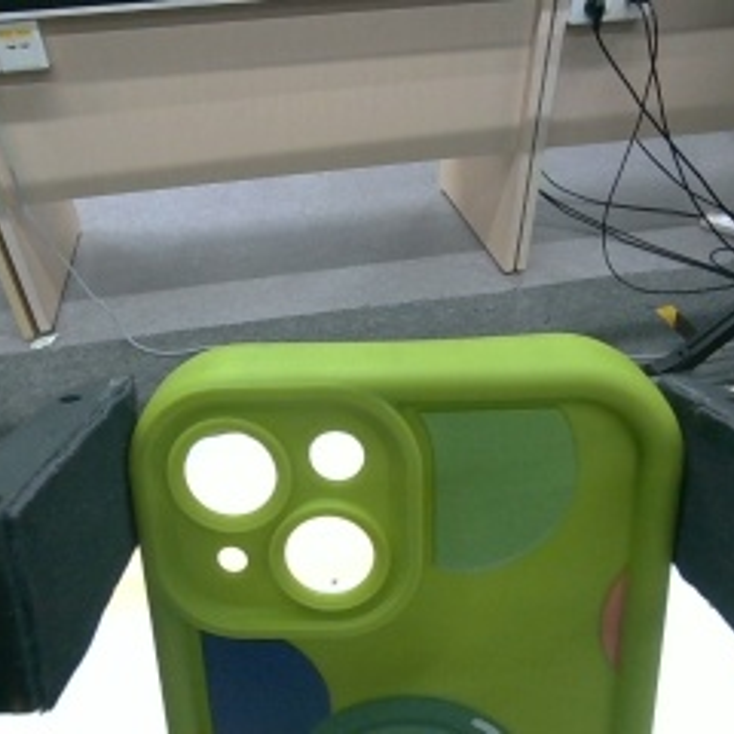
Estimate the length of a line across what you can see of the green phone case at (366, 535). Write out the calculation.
Real size: about 7.1 cm
Edge pixels: (142, 535), (671, 535)
Size in pixels = 671 - 142 = 529 px
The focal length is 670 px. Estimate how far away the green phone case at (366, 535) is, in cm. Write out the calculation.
Distance = focal length * real size / size in pixels = 670 * 7.1 / 529 = 9.0 cm
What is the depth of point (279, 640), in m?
0.093
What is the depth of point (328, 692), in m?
0.094
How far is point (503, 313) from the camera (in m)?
1.569
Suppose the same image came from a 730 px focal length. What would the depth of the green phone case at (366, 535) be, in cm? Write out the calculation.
Distance = focal length * real size / size in pixels = 730 * 7.1 / 529 = 9.8 cm
